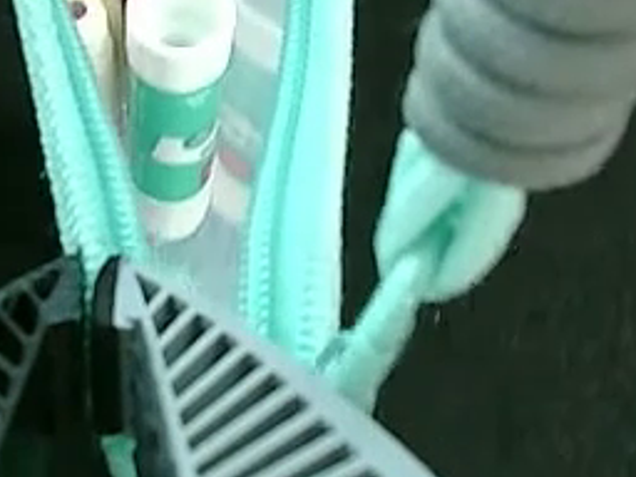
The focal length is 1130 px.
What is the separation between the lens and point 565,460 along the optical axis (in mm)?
329

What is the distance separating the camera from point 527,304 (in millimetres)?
327

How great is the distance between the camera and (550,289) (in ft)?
1.079

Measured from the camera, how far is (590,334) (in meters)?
0.331
